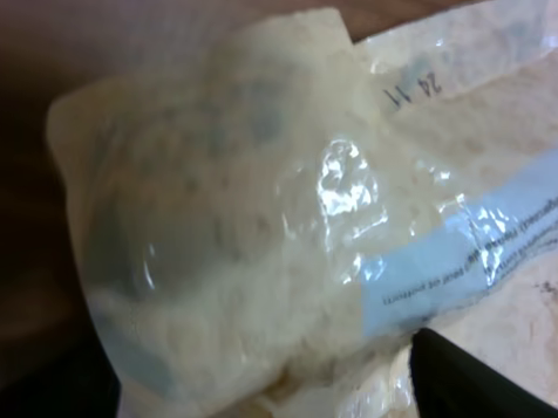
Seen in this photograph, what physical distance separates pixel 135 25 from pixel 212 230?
0.051 m

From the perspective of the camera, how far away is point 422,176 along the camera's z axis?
0.130 meters

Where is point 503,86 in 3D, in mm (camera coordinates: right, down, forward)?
(90, -49, 152)

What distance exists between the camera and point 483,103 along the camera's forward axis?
0.147m

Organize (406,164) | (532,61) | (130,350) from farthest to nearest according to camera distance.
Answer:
1. (532,61)
2. (406,164)
3. (130,350)

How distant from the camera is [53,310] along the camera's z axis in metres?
0.091

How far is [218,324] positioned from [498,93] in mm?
140

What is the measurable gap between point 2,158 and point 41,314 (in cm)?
3.7

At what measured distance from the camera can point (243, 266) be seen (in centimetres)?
8.8

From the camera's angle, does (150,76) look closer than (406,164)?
Yes

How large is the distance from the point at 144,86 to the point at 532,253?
6.83 inches

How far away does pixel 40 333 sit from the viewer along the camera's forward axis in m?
0.090

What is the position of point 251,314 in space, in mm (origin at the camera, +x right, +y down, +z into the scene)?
(-6, 25, 89)

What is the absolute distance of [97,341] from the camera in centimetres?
8.2

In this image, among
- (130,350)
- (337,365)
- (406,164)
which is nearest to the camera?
(130,350)

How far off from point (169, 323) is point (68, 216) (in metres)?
0.035

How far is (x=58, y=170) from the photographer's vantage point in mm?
86

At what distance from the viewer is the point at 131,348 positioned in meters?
0.082

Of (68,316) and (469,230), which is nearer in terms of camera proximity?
(68,316)

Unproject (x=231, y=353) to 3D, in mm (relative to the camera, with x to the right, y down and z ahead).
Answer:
(-11, 33, 88)

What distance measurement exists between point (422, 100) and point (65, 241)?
0.118 meters

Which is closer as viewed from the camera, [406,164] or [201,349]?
[201,349]

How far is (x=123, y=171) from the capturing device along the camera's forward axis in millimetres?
85
